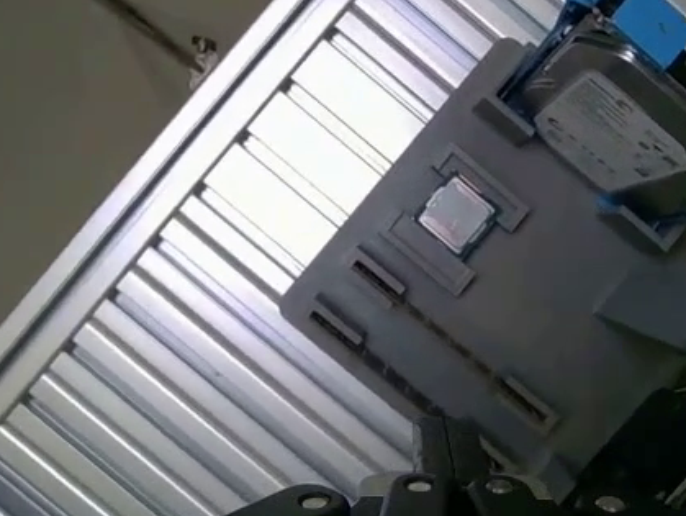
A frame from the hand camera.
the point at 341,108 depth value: 37.3 centimetres
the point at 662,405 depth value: 32.3 centimetres
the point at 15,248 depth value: 114.4 centimetres
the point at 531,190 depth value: 35.9 centimetres
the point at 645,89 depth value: 22.4 centimetres
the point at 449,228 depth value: 35.3 centimetres
